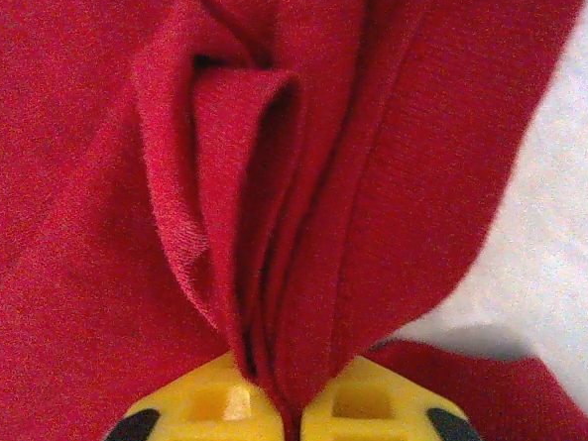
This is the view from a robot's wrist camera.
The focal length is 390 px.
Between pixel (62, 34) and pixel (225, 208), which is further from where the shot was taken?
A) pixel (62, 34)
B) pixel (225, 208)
A)
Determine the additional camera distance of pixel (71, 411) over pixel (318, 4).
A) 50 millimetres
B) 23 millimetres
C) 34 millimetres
C)
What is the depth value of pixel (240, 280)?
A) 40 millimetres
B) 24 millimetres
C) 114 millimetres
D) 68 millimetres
D)
